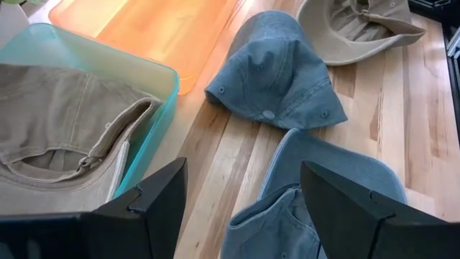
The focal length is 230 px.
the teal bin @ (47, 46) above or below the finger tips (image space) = above
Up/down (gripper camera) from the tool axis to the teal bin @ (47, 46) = up
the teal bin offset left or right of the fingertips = left 0.240 m
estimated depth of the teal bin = 0.286 m
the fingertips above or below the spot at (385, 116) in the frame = below
